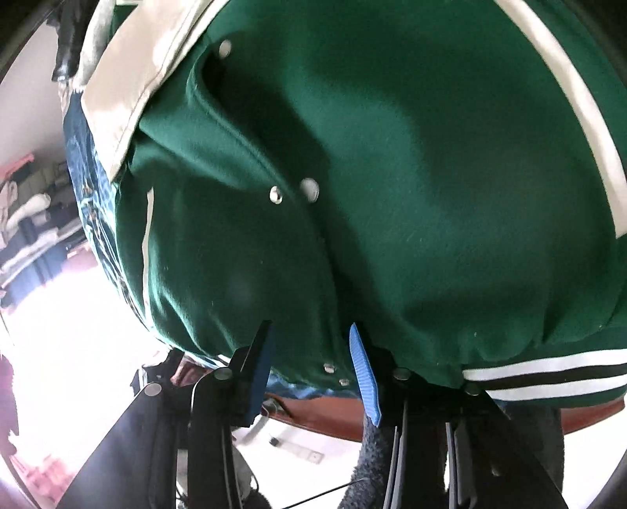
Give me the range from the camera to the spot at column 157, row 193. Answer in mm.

That's 173 mm.

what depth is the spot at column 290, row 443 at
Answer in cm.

160.0 cm, roughly.

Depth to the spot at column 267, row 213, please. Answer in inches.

Depth: 5.4 in.

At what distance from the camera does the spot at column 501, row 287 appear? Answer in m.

Roughly 0.093 m from the viewpoint.

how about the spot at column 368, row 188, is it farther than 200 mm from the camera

No.

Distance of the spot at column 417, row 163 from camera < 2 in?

No.

